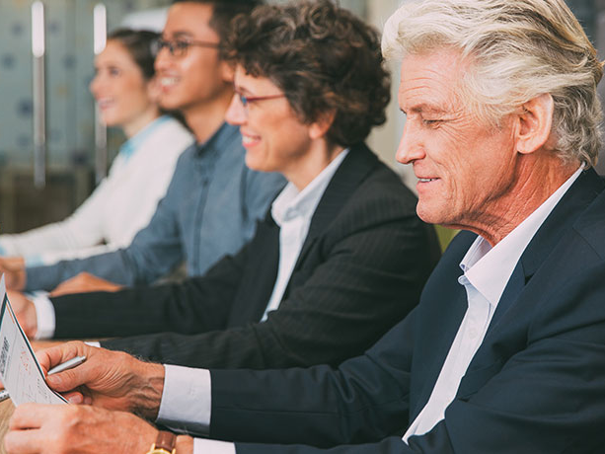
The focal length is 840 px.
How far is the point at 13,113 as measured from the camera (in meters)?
5.28

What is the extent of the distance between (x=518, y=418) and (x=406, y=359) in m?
0.44

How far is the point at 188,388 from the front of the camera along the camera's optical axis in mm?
1348

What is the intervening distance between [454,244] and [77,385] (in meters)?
0.63

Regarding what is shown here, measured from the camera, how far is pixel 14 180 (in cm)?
544

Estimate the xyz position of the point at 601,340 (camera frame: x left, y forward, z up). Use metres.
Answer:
(-0.34, 0.96, -0.13)

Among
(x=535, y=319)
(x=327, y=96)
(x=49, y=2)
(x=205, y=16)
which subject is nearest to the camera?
(x=535, y=319)

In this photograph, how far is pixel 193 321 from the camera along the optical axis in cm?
210

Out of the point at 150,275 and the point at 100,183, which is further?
the point at 100,183

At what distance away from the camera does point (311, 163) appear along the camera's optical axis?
199 cm

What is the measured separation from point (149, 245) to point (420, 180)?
1802mm

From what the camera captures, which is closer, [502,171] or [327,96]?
[502,171]

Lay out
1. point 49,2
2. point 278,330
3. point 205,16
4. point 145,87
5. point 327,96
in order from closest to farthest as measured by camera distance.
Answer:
point 278,330 < point 327,96 < point 205,16 < point 145,87 < point 49,2

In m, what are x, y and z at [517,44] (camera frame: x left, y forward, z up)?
(-0.28, 1.09, 0.24)

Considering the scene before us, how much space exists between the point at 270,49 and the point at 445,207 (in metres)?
0.90

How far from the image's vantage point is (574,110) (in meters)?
1.13

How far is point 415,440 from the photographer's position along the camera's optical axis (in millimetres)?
1041

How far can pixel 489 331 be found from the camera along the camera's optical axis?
44.2 inches

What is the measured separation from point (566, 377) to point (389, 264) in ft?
2.41

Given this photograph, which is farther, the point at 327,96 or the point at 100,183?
the point at 100,183

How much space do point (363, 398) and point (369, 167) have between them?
2.20ft

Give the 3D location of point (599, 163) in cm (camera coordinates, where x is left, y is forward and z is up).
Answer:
(-112, 315, 24)

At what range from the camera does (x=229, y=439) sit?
4.51ft
